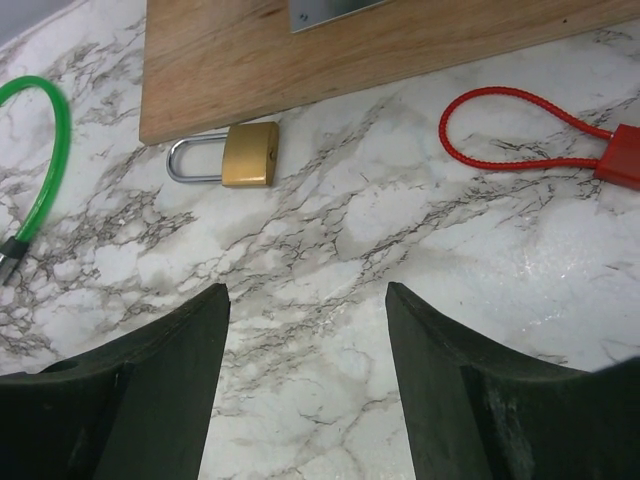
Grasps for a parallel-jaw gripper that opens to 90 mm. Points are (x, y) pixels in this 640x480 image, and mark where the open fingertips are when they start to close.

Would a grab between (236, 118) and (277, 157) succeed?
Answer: No

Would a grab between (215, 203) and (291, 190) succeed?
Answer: No

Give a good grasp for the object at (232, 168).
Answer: [[211, 160], [298, 162]]

